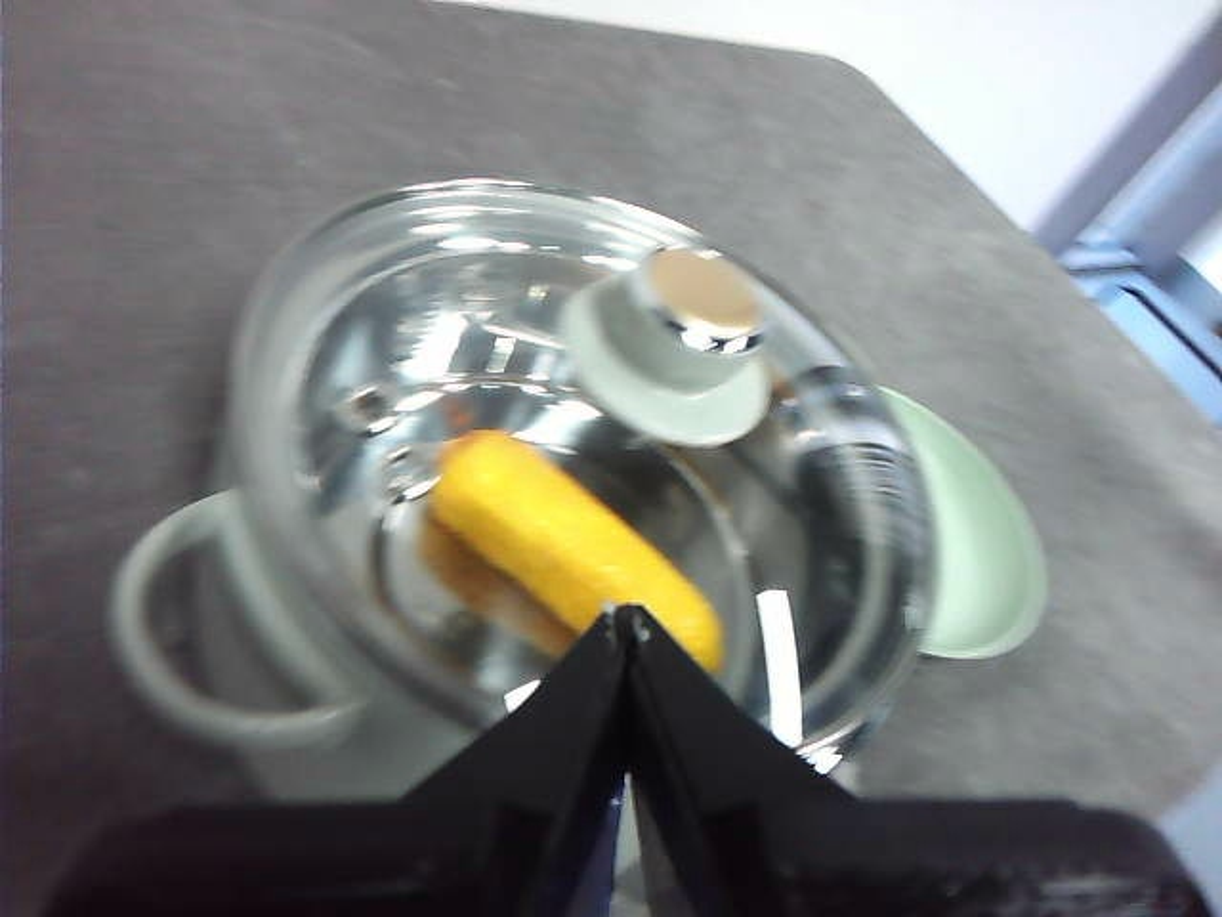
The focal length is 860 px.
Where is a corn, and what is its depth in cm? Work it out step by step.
Location: (503, 497)
Opposite edges: (445, 450), (717, 670)
Size in pixels = sqrt((717 - 445)**2 + (670 - 450)**2) = 350 px
True size ~ 13.4 cm
Distance from the camera = focal length * true size / size in pixels = 860 * 13.4 / 350 = 32.9 cm
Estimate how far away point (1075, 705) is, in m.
0.498
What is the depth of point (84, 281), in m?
0.418
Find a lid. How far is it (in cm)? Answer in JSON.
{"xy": [566, 319], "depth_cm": 26.5}
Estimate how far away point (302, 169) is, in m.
0.535
